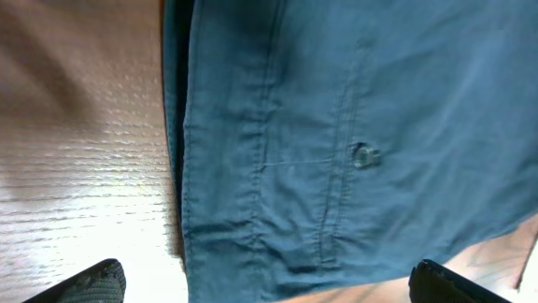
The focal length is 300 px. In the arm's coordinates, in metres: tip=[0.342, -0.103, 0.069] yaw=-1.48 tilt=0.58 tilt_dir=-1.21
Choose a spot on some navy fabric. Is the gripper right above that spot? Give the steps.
Navy fabric: at (332, 80)
Where the gripper would land: (195, 201)
Error right in the image ≈ 0.085 m
Error up in the image ≈ 0.056 m
Image right, in the arm's axes = (cos(yaw), sin(yaw)) = (cos(-1.48), sin(-1.48)) = (0.091, -0.996)
Image up, in the arm's axes = (-sin(yaw), cos(yaw)) = (0.996, 0.091)
Move = error right × image right + error up × image up = 0.085 × (0.091, -0.996) + 0.056 × (0.996, 0.091) = (0.064, -0.080) m
Goal = tip + move = (0.342, -0.103) + (0.064, -0.080) = (0.406, -0.183) m
Distance to move = √(0.064² + (-0.080)²) = 0.102 m
Lined up (within 0.02 m)? 0.102 ≥ 0.02, so no
